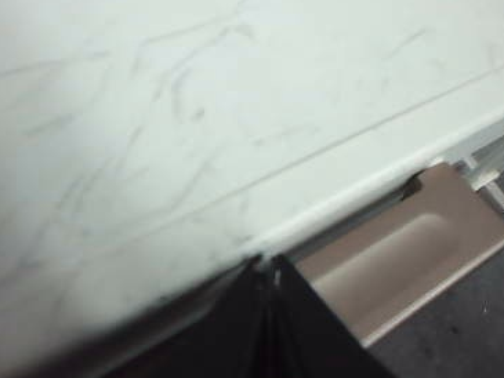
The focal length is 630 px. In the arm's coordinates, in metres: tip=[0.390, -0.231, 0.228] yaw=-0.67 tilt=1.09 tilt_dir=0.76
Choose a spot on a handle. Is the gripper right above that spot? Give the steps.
Handle: at (412, 255)
Going straight down, the gripper lands at: (269, 251)
Gap right in the image ≈ 0.037 m
Gap up in the image ≈ 0.008 m
Image right, in the arm's axes = (cos(yaw), sin(yaw)) = (cos(-0.67), sin(-0.67)) = (0.784, -0.621)
Image up, in the arm's axes = (-sin(yaw), cos(yaw)) = (0.621, 0.784)
Move = gap right × image right + gap up × image up = 0.037 × (0.784, -0.621) + 0.008 × (0.621, 0.784) = (0.034, -0.017) m
Goal = tip + move = (0.390, -0.231) + (0.034, -0.017) = (0.424, -0.248) m
Length of the move = √(0.034² + (-0.017)²) = 0.038 m
Lined up (within 0.02 m)? 0.038 ≥ 0.02, so no
